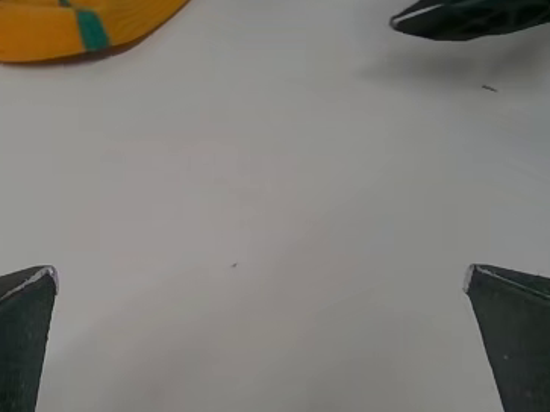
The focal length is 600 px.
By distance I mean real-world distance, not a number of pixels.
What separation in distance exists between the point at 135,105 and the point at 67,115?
0.03m

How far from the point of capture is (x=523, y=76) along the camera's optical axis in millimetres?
265

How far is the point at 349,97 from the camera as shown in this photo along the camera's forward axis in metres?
0.24

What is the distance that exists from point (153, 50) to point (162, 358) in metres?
0.14

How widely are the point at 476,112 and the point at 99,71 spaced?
0.15 m

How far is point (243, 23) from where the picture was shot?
10.36 inches

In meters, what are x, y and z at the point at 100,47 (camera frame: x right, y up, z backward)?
(-0.067, 0.060, -0.225)

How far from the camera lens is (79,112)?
21.2 cm

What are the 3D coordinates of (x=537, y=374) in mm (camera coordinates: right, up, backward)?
(35, -23, -85)

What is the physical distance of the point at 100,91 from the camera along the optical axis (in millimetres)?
220

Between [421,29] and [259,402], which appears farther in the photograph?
[421,29]

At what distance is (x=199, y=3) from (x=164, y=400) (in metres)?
0.18

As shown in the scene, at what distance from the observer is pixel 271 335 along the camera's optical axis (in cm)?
16.4

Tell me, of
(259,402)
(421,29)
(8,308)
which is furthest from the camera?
(421,29)

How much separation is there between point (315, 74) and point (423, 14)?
4.6 centimetres

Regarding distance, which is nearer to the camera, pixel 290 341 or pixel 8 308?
pixel 8 308

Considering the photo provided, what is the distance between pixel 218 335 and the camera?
0.16 m

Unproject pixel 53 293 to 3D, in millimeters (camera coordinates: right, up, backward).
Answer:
(-37, -15, -98)

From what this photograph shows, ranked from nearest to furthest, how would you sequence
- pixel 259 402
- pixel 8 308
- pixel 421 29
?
pixel 8 308
pixel 259 402
pixel 421 29

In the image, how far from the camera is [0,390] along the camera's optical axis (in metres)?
0.07

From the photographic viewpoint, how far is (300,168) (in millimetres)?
210

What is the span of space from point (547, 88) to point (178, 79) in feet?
0.50
